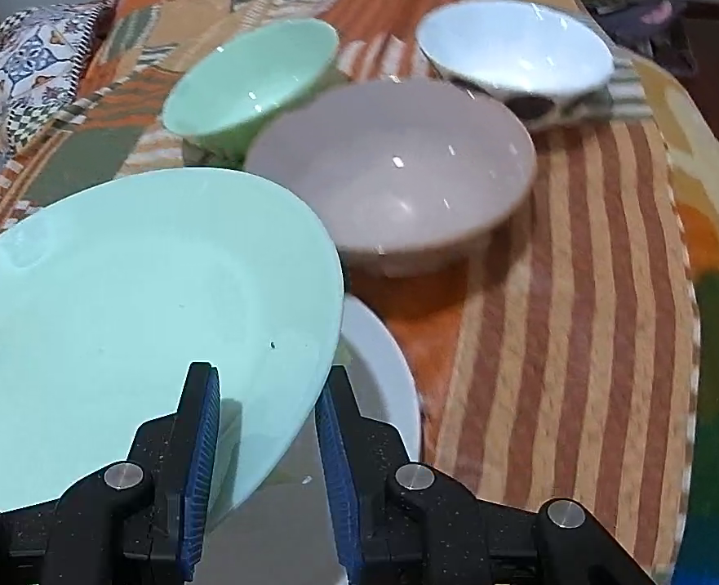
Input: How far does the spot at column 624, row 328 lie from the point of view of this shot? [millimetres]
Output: 230 mm.
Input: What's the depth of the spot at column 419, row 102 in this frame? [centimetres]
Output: 29.7 cm.
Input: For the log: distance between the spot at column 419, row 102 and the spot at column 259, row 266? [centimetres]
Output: 19.6 cm.
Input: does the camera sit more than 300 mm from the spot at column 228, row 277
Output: No.
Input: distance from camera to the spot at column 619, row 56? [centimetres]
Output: 35.4 cm.
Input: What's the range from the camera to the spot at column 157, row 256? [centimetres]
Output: 16.9 cm.
